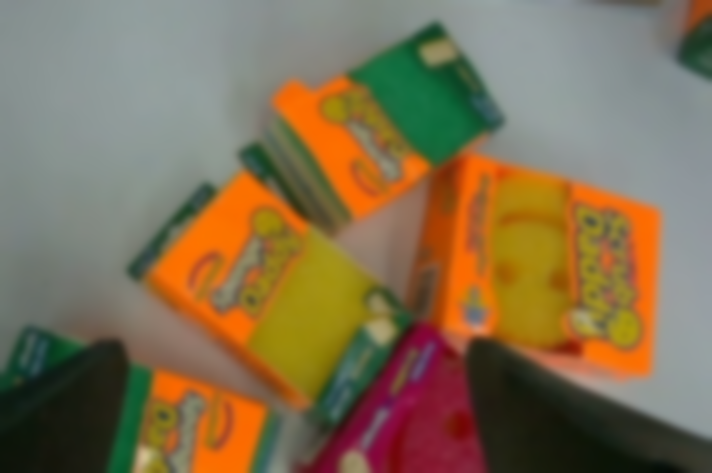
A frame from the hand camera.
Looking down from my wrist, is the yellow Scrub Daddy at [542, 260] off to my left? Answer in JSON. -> {"estimate": false}
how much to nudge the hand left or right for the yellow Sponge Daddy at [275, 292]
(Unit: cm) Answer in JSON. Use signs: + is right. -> {"right_cm": -0.9}
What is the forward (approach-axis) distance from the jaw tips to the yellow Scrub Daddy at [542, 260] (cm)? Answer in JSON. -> {"estimate_cm": 14.5}
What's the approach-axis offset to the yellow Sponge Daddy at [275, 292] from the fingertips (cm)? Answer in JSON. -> {"estimate_cm": 10.0}
